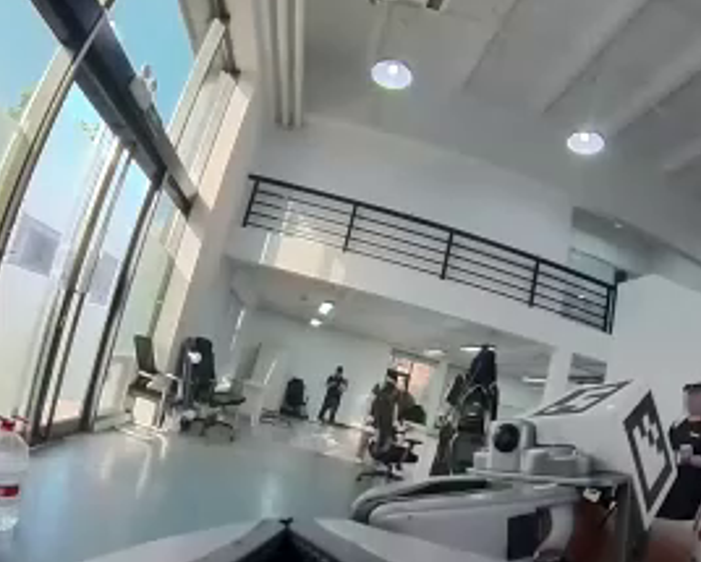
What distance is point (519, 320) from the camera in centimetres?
612.0

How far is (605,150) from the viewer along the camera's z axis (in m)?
6.85

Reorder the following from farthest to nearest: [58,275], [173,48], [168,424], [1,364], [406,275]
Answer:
[406,275] > [168,424] > [173,48] > [58,275] > [1,364]

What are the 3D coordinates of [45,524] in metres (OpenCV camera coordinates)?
(-1.481, 1.192, 1.370)

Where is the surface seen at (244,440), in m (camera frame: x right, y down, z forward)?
(-1.348, 2.079, 4.739)

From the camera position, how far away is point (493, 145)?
6.55 metres

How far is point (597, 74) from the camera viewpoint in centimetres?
545.8

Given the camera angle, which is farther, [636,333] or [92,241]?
[636,333]

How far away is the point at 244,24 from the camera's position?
4.15 m

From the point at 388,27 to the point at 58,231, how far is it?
513.4cm

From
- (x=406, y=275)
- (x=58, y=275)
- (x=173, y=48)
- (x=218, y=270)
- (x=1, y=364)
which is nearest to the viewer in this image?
(x=1, y=364)

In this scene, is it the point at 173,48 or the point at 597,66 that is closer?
the point at 173,48

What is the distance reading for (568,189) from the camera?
6.68 m

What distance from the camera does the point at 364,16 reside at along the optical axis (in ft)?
16.66

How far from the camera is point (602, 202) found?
264.59 inches

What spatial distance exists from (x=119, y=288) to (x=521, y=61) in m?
6.32

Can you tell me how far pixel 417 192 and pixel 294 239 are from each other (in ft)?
6.79

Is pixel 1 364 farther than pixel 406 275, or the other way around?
pixel 406 275

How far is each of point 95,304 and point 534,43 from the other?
6500 mm

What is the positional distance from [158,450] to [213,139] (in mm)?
3675

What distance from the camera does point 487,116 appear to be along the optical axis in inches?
260.85

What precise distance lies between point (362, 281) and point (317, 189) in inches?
60.84

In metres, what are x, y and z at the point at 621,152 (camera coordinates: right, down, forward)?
(5.091, -2.463, 6.862)
